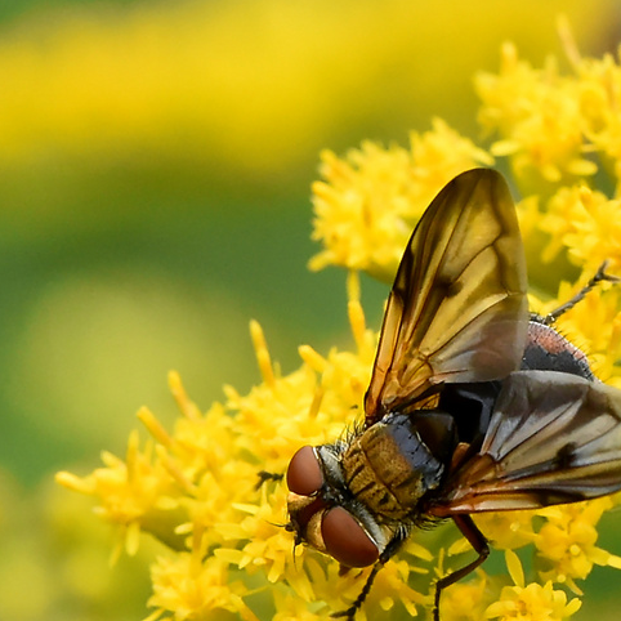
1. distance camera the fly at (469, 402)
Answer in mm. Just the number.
74
